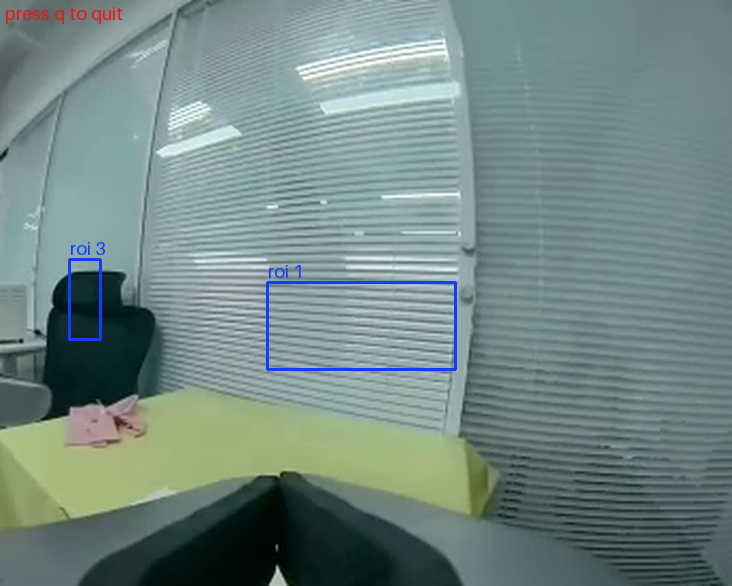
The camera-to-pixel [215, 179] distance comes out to 35.6 in.
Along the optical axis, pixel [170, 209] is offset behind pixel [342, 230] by 5.6 in.
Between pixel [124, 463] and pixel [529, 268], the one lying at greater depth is pixel [529, 268].
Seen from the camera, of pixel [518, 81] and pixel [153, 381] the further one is pixel [153, 381].
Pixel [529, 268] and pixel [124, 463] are 34.4 in apart.
